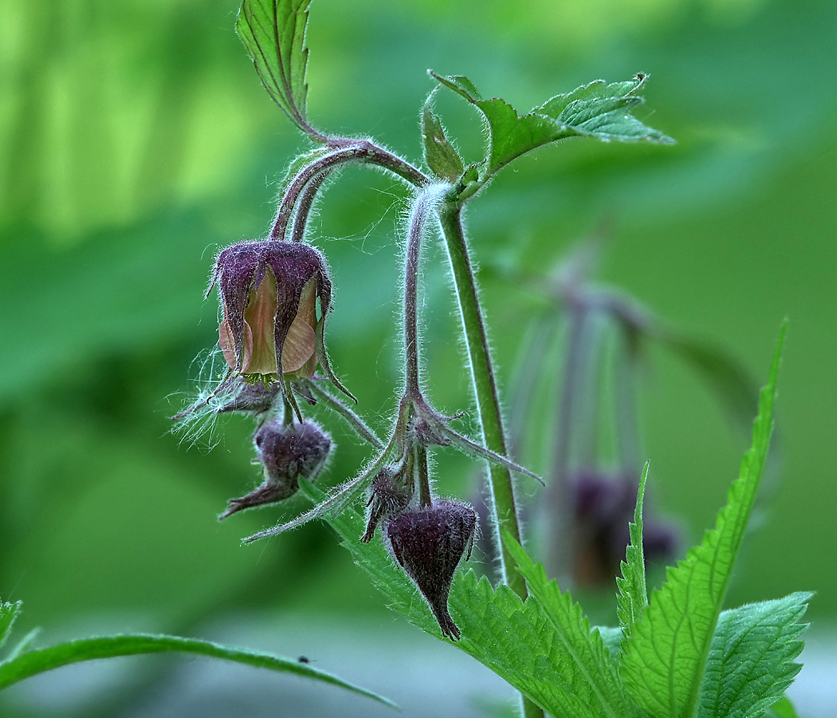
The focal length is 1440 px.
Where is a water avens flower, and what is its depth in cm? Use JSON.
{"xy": [272, 307], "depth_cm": 17.1}
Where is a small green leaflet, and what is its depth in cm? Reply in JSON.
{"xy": [557, 117], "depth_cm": 16.4}
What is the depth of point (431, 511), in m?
0.169
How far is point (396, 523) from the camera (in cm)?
16.9
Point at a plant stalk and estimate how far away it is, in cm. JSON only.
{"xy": [482, 391], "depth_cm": 17.8}
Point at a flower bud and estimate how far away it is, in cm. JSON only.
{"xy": [434, 551], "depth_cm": 16.7}
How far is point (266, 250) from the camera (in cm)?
16.8
